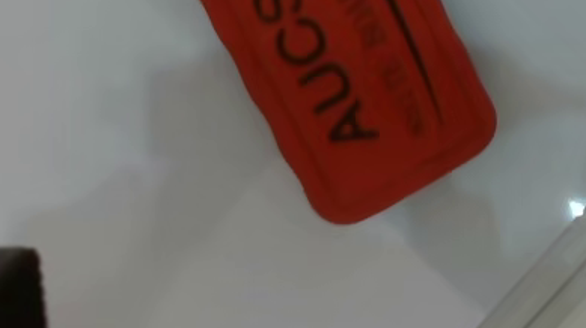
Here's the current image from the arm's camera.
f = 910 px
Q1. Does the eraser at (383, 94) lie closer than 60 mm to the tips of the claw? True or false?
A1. false

